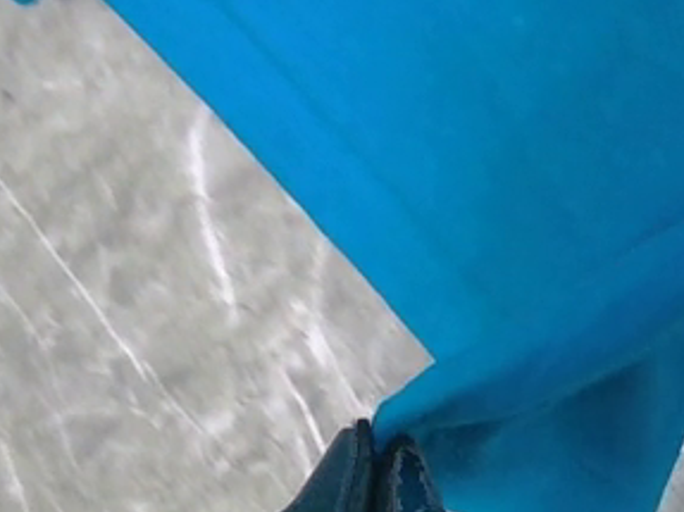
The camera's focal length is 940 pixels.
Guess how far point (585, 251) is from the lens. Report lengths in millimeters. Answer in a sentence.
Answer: The range from the camera to point (585, 251) is 185 mm.
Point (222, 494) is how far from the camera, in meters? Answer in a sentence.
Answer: Point (222, 494) has a depth from the camera of 0.245 m.
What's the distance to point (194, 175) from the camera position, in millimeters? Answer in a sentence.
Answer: From where the picture was taken, point (194, 175) is about 225 mm away.
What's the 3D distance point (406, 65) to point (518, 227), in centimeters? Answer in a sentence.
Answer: Between point (406, 65) and point (518, 227), the distance is 4.0 cm.
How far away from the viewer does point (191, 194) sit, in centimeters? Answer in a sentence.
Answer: The depth of point (191, 194) is 22.6 cm.
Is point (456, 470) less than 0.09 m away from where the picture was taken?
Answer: no
